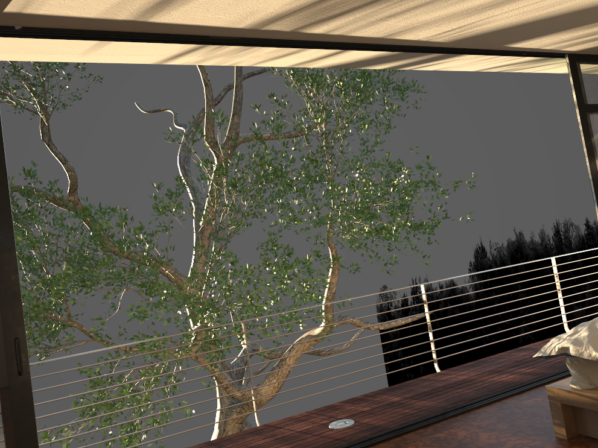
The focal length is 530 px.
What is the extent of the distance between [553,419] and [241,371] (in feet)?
33.1

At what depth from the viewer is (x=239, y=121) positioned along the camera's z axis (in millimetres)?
11626

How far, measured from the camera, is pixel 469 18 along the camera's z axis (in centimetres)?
305

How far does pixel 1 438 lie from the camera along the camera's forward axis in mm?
2490

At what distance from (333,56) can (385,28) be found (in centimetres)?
71

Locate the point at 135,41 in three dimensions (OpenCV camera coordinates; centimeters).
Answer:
(-90, -101, 300)

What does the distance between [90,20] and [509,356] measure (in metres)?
4.11

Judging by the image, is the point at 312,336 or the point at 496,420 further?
the point at 312,336

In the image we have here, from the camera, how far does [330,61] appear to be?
4.00 meters

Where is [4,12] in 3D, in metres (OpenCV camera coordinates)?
(-1.33, -0.96, 2.51)

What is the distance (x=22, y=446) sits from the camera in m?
2.51

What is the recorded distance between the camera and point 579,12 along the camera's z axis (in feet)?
10.1

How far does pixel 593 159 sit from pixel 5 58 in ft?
14.0

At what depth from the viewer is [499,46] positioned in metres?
3.82

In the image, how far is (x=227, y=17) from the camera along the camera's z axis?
2761 mm

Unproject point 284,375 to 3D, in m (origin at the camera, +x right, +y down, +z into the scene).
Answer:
(-0.29, 3.08, 10.95)

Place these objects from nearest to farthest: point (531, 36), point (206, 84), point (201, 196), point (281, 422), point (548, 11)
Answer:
point (548, 11) < point (531, 36) < point (281, 422) < point (206, 84) < point (201, 196)

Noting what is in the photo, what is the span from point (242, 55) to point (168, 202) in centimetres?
398

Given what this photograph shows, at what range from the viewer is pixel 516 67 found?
4.78 metres

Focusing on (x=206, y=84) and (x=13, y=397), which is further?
(x=206, y=84)

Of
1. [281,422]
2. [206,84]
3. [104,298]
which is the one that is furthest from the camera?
[206,84]

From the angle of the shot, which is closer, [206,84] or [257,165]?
[257,165]

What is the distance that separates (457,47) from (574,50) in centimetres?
116
